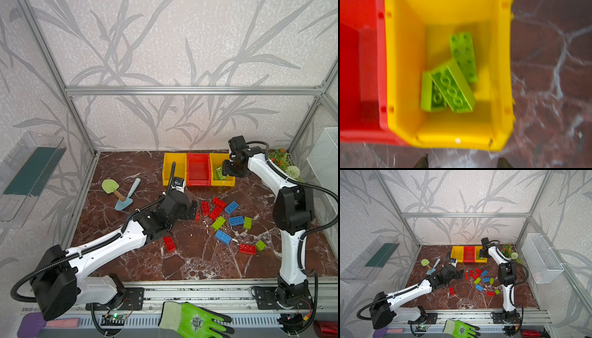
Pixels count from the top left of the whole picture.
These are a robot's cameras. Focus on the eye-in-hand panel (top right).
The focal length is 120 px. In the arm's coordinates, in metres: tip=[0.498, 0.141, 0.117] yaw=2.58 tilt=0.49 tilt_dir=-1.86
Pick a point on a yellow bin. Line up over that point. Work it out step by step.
Yellow bin: at (403, 56)
Where the gripper would land: (468, 136)
Error right in the picture ~ -0.069 m
Error up in the picture ~ 0.084 m
Picture right, in the arm's axes = (cos(yaw), sin(yaw)) = (cos(2.58), sin(2.58)) = (-0.846, 0.533)
Picture up, in the arm's axes = (-sin(yaw), cos(yaw)) = (-0.533, -0.846)
Move = error right * picture right + error up * picture up = -0.069 * (-0.846, 0.533) + 0.084 * (-0.533, -0.846) = (0.014, -0.108) m
New position = tip + move = (0.498, 0.141) + (0.014, -0.108) = (0.512, 0.033) m
Length of the move = sqrt(0.014**2 + (-0.108)**2) = 0.109 m
Already lined up (within 0.02 m)? 0.109 >= 0.02, so no
